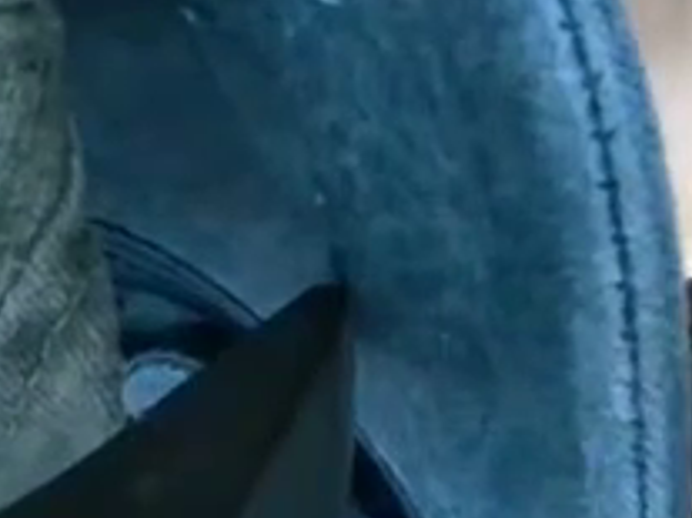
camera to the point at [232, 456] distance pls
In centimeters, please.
About 7.1 cm
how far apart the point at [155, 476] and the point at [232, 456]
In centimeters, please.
About 0.5 cm
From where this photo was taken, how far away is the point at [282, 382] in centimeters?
About 8.2 cm
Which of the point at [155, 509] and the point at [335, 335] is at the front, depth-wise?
The point at [155, 509]
